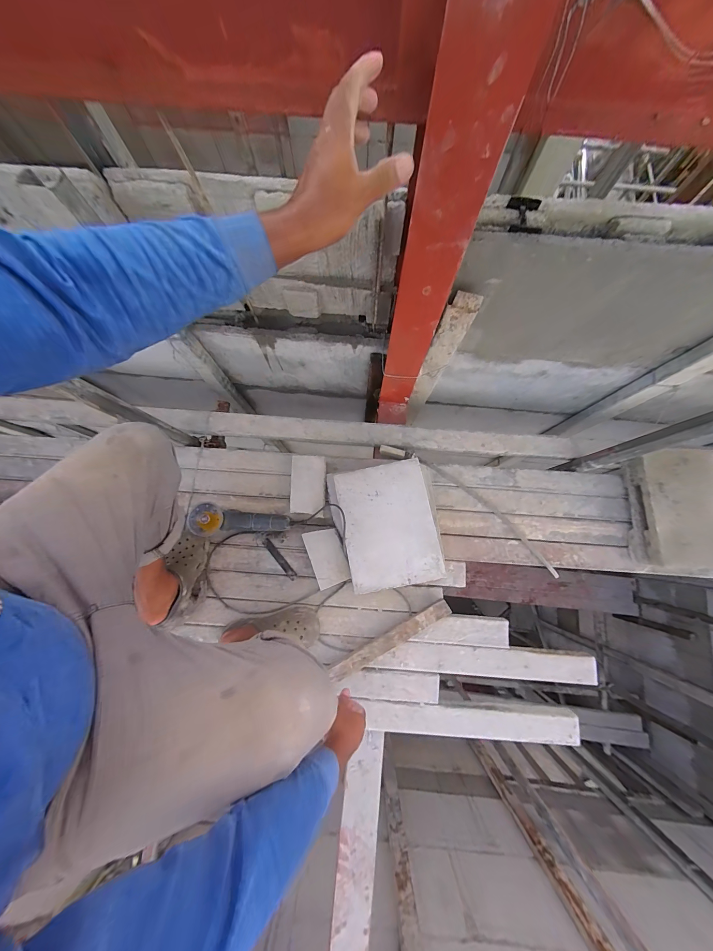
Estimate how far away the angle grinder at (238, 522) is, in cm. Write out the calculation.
Opposite edges: (186, 519), (290, 519)
True size ≈ 32.0 cm
Size in the image = 290 − 186 = 104 px
Focal length ≈ 300 px
Depth = focal length × true size ÷ size in the image = 300 × 32.0 ÷ 104 = 92.3 cm
